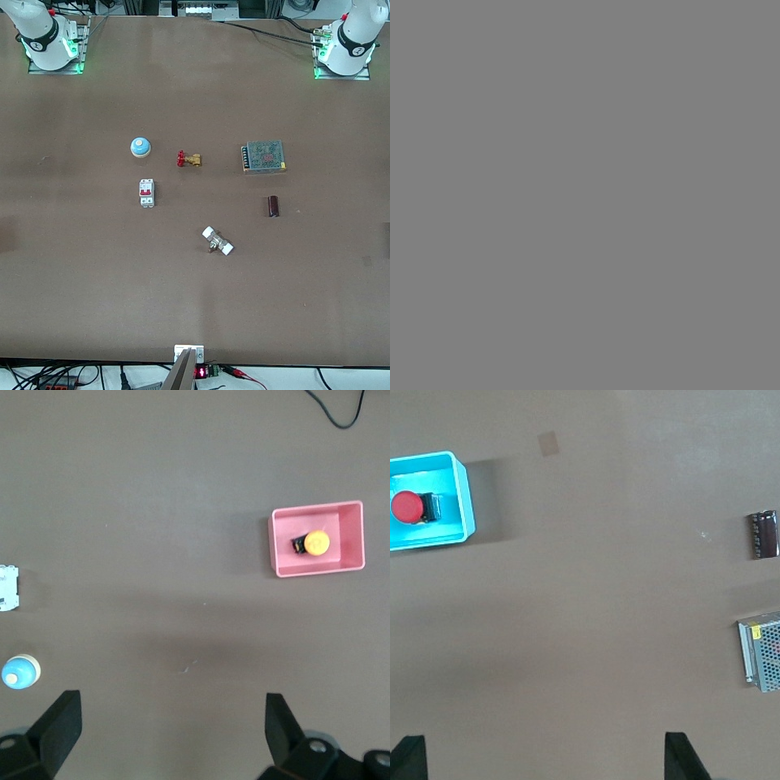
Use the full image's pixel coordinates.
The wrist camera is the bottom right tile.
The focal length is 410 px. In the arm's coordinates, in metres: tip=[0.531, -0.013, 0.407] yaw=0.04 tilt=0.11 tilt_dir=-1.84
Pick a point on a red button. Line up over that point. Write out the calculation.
Red button: pixel (407, 507)
Spot straight below the gripper: (576, 577)
Error right in the picture: about -0.200 m
Error up in the picture: about 0.102 m
Picture right, in the arm's axes = (cos(yaw), sin(yaw)) = (cos(0.04), sin(0.04)) = (0.999, 0.040)
Picture up, in the arm's axes = (-sin(yaw), cos(yaw)) = (-0.040, 0.999)
Move = error right * picture right + error up * picture up = -0.200 * (0.999, 0.040) + 0.102 * (-0.040, 0.999) = (-0.204, 0.094) m
New position = tip + move = (0.531, -0.013) + (-0.204, 0.094) = (0.327, 0.081) m
Length of the move = sqrt((-0.204)^2 + 0.094^2) = 0.225 m
Already lined up (within 0.02 m)? 0.225 >= 0.02, so no
